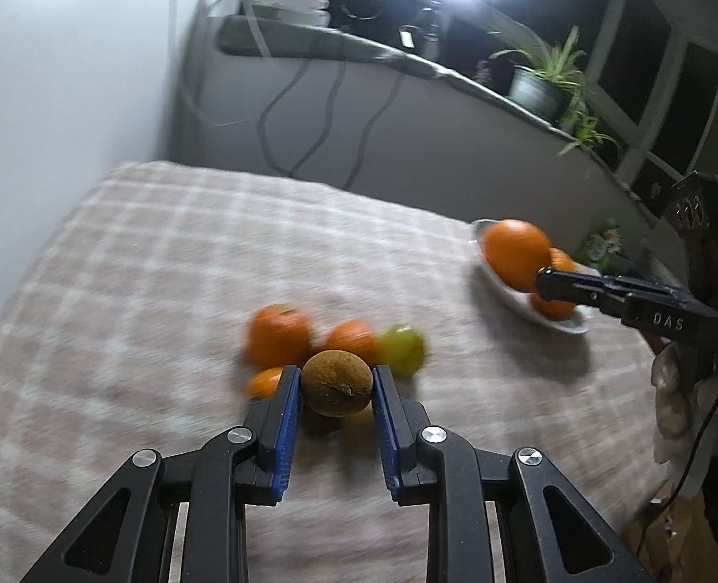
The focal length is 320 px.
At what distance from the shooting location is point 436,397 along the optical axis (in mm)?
197

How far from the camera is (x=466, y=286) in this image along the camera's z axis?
306 millimetres

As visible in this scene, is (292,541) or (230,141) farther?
(230,141)

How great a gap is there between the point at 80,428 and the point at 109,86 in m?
0.35

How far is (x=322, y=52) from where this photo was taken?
445 millimetres

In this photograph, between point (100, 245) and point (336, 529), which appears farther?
point (100, 245)

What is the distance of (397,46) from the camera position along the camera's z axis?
486 millimetres

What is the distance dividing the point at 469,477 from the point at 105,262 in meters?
0.25

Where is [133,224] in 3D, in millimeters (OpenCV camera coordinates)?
(-190, -58, 218)

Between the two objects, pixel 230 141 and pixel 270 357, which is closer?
pixel 270 357

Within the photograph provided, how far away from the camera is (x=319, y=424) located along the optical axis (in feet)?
0.52

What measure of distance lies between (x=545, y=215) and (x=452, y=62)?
32.32 inches

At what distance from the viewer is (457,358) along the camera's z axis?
23.2 cm

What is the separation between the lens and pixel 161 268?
0.649 feet

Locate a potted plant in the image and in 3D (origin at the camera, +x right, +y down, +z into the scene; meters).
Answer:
(545, 83), at (0.464, -0.502, 0.557)

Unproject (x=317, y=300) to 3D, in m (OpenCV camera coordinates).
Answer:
(-0.030, 0.006, 0.229)

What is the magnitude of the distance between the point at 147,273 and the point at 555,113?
89.1cm

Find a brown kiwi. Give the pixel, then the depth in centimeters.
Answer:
[337,382], 10.7 centimeters

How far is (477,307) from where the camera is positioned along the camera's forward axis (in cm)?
28.8
